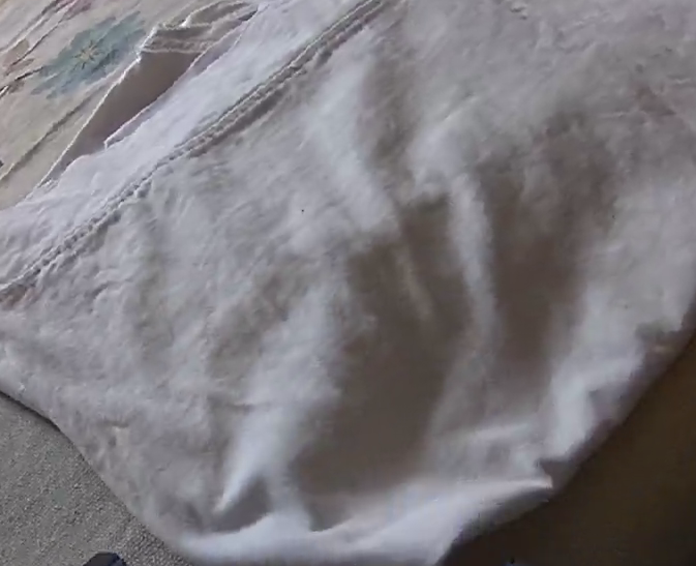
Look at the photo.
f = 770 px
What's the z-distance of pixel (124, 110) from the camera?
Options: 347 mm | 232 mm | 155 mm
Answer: 347 mm
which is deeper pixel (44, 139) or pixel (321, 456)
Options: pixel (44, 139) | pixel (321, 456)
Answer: pixel (44, 139)
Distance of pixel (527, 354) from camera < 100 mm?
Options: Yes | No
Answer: No
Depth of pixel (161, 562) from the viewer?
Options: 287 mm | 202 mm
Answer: 202 mm
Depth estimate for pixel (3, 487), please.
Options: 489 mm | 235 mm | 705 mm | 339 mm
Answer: 235 mm
